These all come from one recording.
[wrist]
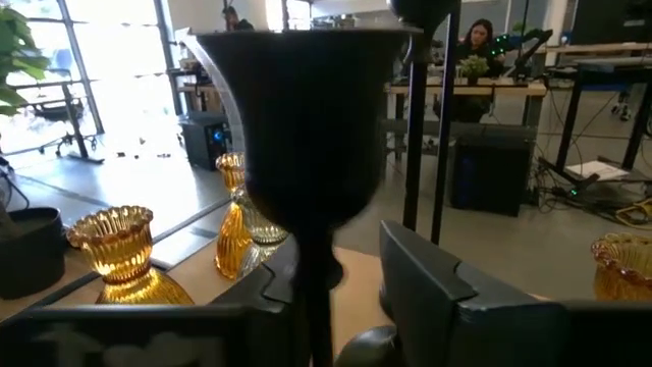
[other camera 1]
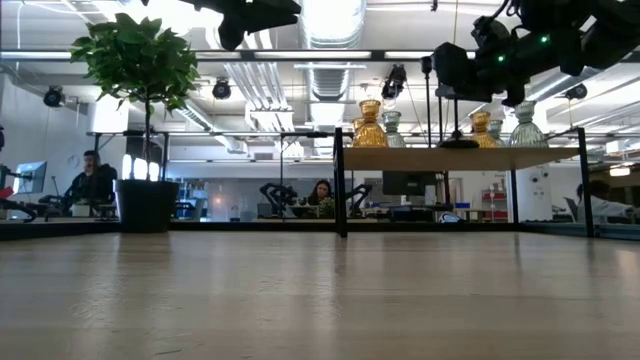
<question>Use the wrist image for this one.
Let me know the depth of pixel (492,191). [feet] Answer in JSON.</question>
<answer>{"answer_ft": 7.7}</answer>
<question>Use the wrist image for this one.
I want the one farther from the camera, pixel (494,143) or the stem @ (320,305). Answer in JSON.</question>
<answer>{"answer": "pixel (494,143)"}</answer>
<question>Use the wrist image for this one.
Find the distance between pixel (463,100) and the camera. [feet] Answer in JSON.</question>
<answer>{"answer_ft": 8.4}</answer>
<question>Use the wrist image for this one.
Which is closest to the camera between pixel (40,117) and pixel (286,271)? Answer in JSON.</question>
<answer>{"answer": "pixel (286,271)"}</answer>
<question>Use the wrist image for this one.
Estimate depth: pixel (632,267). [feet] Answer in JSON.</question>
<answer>{"answer_ft": 0.4}</answer>
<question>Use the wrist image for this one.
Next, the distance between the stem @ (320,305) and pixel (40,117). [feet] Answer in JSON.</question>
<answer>{"answer_ft": 17.2}</answer>
